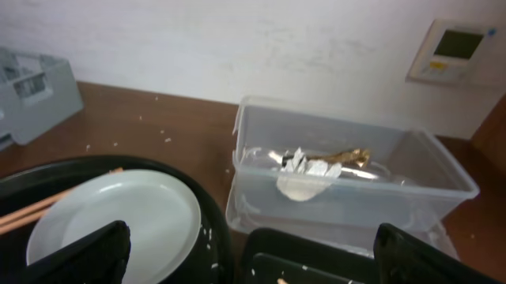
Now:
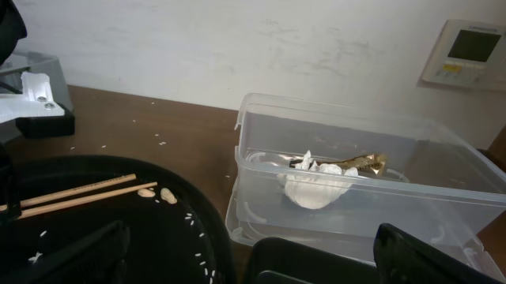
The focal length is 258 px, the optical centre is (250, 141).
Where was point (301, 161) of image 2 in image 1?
[292, 157]
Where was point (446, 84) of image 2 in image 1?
[432, 79]
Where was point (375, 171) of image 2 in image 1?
[360, 164]
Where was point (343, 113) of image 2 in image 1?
[332, 113]
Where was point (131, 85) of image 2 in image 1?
[135, 81]
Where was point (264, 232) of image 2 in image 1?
[259, 221]
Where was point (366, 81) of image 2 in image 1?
[357, 77]
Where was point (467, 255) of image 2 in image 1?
[431, 239]
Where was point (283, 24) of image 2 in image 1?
[278, 24]
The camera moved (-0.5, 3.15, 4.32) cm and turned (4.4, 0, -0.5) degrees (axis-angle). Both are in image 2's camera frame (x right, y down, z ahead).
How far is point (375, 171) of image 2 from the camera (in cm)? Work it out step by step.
In image 1: (360, 164)
Lens distortion: small
With the camera's turn undone = (360, 164) rotated by (-4.4, 0, 0.5) degrees = (361, 185)
Disparity in x = 361 − 375 = -14 px
Pixels from centre = 361 − 250 = 111 px
Depth = (focal length × move right − pixels from centre × move ahead) / disparity = (258 × (-0.5) − 111 × 4.32) / (-14) = (-129 − 479.52) / (-14) = -608.52 / (-14) = 43.5 cm
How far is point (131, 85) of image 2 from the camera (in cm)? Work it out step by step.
In image 1: (135, 81)
Lens distortion: small
With the camera's turn undone = (135, 81) rotated by (-4.4, 0, 0.5) degrees = (137, 101)
Disparity in y = 101 − 85 = 16 px
Pixels from centre = 101 − 141 = -40 px
Depth = (focal length × move down − pixels from centre × move ahead) / disparity = (258 × 3.15 − (-40) × 4.32) / 16 = (812.7 − (-172.8)) / 16 = 985.5 / 16 = 61.6 cm
